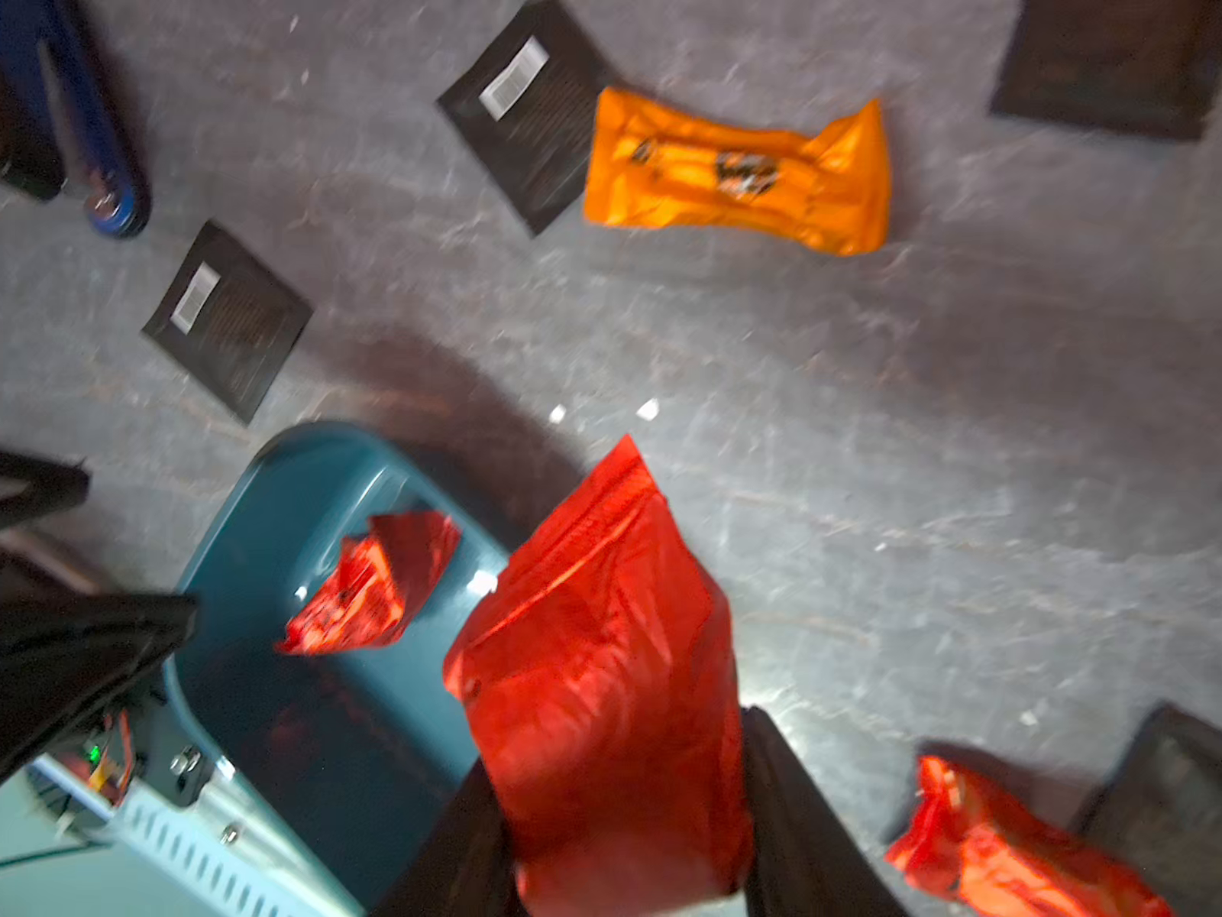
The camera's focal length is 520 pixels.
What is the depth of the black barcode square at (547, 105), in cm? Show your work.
Actual size: about 8.3 cm
Opposite edges: (478, 162), (606, 58)
Apparent size = sqrt((606 - 478)^2 + (162 - 58)^2) = 165 px
Depth = focal length * actual size / apparent size = 520 * 8.3 / 165 = 26.2 cm
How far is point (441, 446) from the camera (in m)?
0.288
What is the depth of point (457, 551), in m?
0.289
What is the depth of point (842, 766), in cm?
25.2
